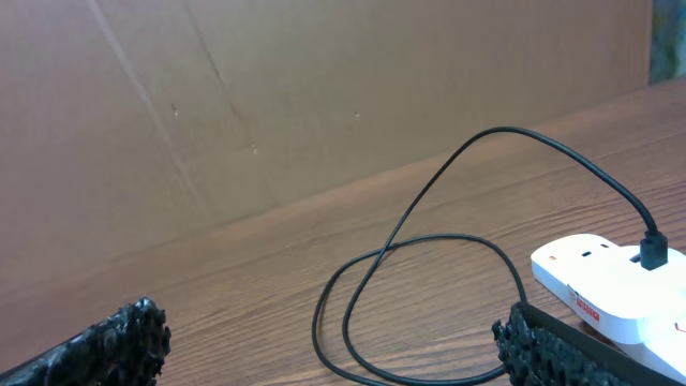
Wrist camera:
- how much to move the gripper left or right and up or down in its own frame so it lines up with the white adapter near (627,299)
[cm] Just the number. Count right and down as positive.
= 17.6, 7.7
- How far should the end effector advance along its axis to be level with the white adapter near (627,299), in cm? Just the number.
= 9.4
